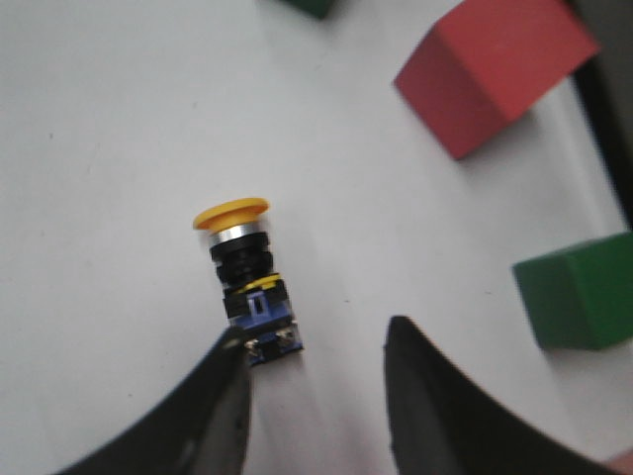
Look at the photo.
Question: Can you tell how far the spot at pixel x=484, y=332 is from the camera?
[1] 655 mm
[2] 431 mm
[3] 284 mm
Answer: 3

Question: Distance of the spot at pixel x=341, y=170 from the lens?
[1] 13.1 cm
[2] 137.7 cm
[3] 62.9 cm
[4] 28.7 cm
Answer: 4

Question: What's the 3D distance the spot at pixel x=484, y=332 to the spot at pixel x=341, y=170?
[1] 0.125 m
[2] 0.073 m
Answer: 1

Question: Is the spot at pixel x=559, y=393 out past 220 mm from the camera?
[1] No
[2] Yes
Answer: 2

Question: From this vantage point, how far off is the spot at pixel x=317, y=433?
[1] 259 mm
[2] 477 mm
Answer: 1

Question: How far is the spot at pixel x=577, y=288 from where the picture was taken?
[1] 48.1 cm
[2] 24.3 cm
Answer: 2

